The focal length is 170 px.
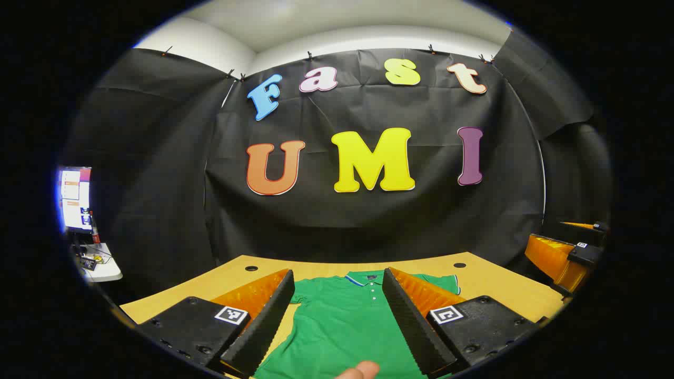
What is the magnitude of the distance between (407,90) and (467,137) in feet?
1.27

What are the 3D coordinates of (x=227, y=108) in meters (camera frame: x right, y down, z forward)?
(-0.620, -0.533, 0.707)

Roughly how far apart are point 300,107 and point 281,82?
0.801 ft

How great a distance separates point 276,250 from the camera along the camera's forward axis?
71.2cm

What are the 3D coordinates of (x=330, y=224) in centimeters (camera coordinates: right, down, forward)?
(-2.3, 15.6, 67.9)

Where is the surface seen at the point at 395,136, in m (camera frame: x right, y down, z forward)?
(0.252, -0.266, 0.654)

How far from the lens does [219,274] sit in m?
0.43

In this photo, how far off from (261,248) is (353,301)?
54.7 cm

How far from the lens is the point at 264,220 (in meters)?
0.71

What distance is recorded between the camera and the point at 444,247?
0.65m

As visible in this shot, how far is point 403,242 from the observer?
0.67m

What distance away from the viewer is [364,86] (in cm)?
65.6

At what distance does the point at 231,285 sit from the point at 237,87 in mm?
1143

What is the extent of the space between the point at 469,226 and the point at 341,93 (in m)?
0.95

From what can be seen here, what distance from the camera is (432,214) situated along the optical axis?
65.8 centimetres

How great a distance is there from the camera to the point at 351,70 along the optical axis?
0.67 metres

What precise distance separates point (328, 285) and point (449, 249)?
0.61m

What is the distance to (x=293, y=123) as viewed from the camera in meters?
0.70
